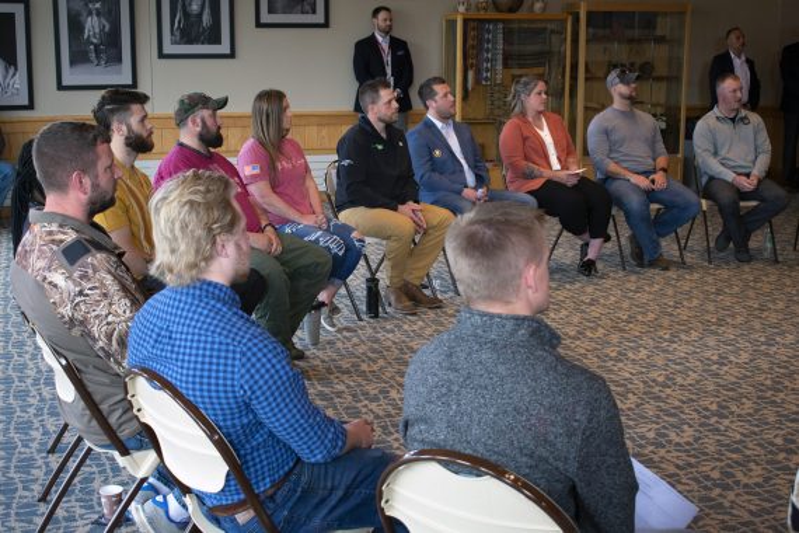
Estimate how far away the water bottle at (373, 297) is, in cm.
569.5
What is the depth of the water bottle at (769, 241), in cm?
722.3
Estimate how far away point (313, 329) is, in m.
5.098
